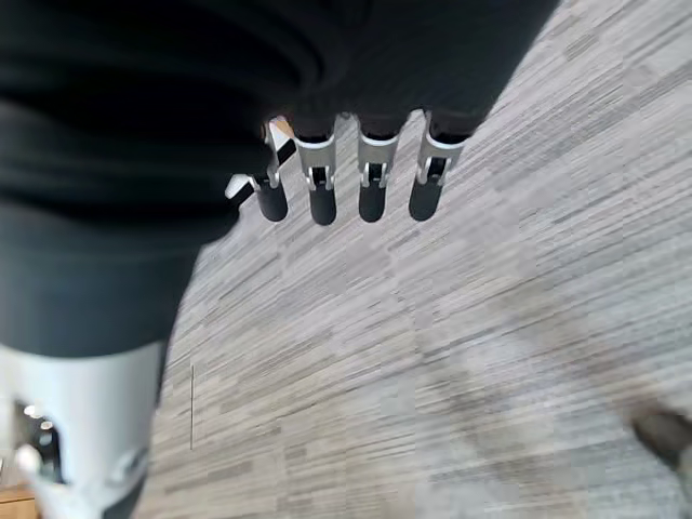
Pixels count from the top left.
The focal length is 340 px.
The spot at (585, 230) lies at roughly 51 cm from the camera.
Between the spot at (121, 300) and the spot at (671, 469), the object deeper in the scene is the spot at (671, 469).
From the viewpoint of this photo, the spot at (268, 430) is 89 cm away.
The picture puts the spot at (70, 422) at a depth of 8 cm.
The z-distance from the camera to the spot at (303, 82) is 6 cm.
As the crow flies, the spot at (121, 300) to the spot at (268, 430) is 92 cm.
